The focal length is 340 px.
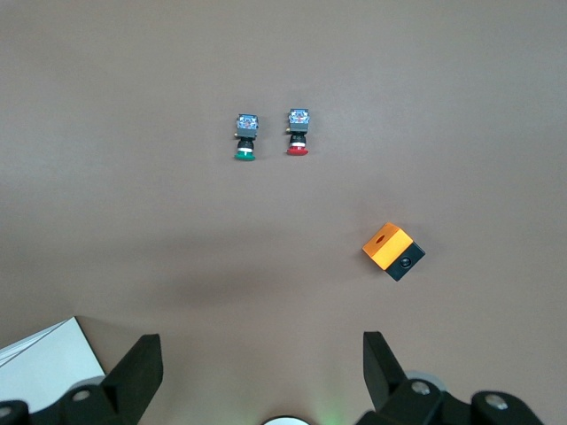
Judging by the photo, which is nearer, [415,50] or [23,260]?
[415,50]

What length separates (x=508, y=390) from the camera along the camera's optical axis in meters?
0.709

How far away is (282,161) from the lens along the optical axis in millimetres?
643

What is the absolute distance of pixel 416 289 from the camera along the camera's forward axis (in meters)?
0.678

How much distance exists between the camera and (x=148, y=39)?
612 mm

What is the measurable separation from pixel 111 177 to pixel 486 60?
72.8 cm

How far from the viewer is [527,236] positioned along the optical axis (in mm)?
663

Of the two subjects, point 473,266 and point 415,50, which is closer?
point 415,50

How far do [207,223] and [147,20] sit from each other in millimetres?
381

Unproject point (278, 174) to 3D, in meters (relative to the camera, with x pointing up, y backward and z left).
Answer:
(0.073, -0.646, 0.013)

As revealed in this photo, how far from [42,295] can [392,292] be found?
694mm

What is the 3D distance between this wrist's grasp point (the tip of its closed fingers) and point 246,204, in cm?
50.0

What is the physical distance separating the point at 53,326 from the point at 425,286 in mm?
740

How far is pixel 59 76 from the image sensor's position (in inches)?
24.41

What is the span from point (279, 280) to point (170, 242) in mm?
224

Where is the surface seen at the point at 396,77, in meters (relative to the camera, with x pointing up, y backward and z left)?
(0.249, -0.623, -0.202)

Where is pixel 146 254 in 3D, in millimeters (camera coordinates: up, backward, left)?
(-79, -665, 271)

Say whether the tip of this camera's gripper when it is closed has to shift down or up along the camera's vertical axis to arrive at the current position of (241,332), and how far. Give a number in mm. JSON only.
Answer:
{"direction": "down", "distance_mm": 179}

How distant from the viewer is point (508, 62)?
2.027 feet

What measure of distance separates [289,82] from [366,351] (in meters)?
0.557

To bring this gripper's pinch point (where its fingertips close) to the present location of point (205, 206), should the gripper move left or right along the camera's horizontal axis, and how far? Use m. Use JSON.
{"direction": "left", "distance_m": 0.141}

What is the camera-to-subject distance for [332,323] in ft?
2.253

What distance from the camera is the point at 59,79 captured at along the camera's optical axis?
2.035 feet

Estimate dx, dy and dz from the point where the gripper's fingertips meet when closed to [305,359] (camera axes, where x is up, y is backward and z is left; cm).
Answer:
(-23.7, -53.3, -5.0)

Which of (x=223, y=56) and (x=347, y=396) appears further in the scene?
(x=347, y=396)
